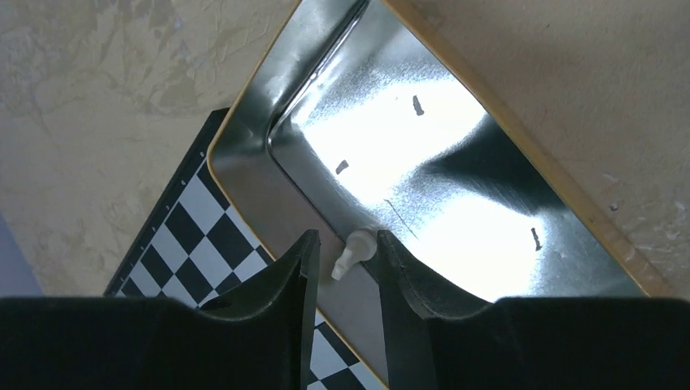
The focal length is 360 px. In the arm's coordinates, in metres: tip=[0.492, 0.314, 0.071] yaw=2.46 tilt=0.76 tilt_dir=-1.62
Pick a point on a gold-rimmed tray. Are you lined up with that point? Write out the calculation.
Gold-rimmed tray: at (424, 162)
Spot straight below the gripper: (391, 206)
Gap right in the picture ≈ 0.016 m
Gap up in the picture ≈ 0.025 m
Picture right, in the arm's axes = (cos(yaw), sin(yaw)) = (cos(2.46), sin(2.46)) = (-0.777, 0.630)
Picture up, in the arm's axes = (-sin(yaw), cos(yaw)) = (-0.630, -0.777)
Move = gap right × picture right + gap up × picture up = 0.016 × (-0.777, 0.630) + 0.025 × (-0.630, -0.777) = (-0.028, -0.009) m
New position = tip + move = (0.492, 0.314) + (-0.028, -0.009) = (0.464, 0.305) m
Length of the move = √((-0.028)² + (-0.009)²) = 0.029 m
Lined up (within 0.02 m)? 0.029 ≥ 0.02, so no
